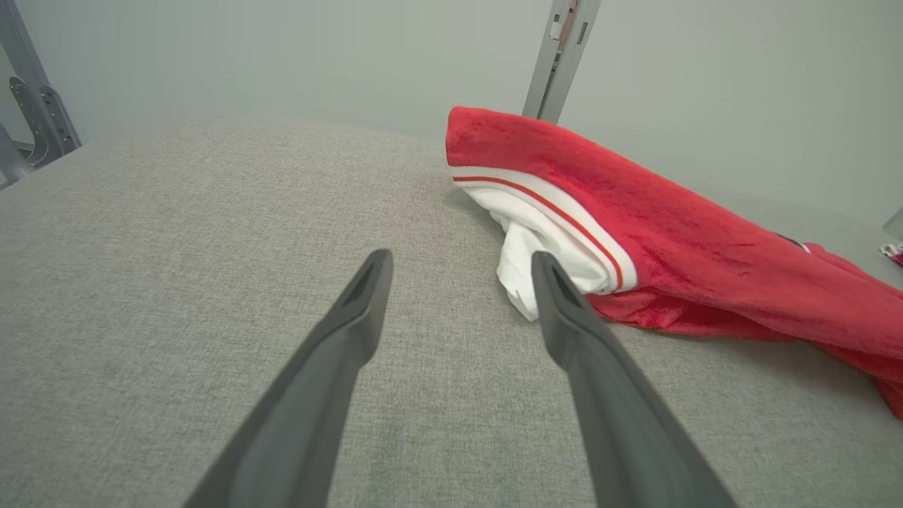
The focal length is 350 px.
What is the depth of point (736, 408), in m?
0.185
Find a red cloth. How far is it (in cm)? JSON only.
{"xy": [731, 283], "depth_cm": 18.8}
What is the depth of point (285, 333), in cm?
17.7
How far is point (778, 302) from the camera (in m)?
0.179
